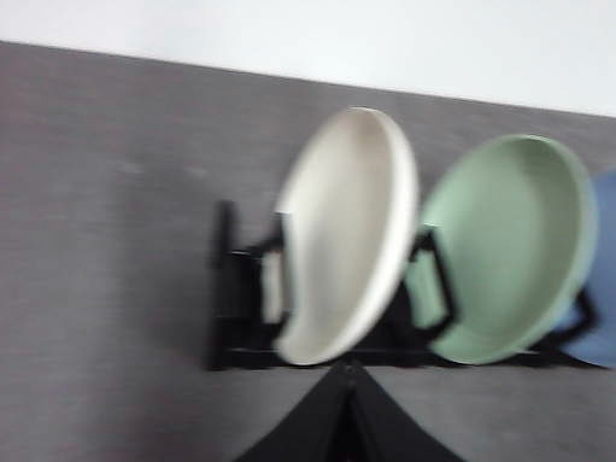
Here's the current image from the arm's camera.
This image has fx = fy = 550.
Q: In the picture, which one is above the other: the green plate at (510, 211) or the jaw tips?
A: The green plate at (510, 211) appears above the jaw tips in the picture.
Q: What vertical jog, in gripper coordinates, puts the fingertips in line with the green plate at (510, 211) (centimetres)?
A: The gripper should go 5 cm down.
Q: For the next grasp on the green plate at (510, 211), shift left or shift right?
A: Right, I think.
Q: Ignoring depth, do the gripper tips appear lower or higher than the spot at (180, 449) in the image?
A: In the image, the gripper tips appear higher than the spot at (180, 449).
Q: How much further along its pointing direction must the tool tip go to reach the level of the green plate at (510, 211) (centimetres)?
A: Approximately 36 cm.
